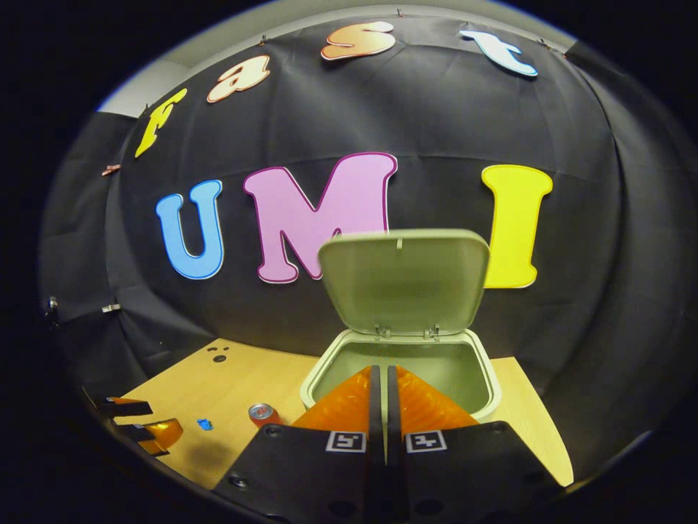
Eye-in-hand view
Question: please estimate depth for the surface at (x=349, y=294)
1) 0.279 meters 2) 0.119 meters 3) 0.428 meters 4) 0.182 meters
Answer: 1

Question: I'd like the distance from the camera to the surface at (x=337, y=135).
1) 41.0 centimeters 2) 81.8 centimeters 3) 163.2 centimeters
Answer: 1

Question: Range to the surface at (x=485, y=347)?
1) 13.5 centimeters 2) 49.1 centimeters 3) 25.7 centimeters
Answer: 2

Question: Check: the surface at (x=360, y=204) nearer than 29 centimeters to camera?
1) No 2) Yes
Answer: 1

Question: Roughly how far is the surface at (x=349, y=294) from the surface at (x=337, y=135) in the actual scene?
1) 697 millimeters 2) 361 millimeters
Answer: 2

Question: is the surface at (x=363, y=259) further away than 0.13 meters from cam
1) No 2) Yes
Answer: 2

